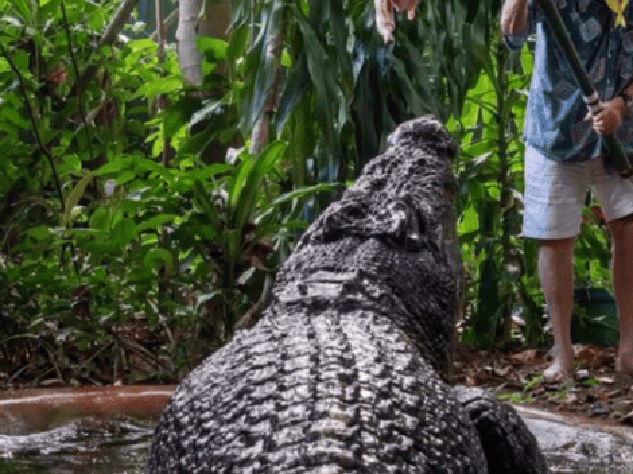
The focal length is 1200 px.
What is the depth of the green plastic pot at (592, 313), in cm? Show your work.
Endpoints: (594, 287), (594, 346)
Physical size ≈ 27.7 cm
Apparent size = 346 - 287 = 59 px
Distance = focal length * physical size / apparent size = 1200 * 27.7 / 59 = 563.4 cm
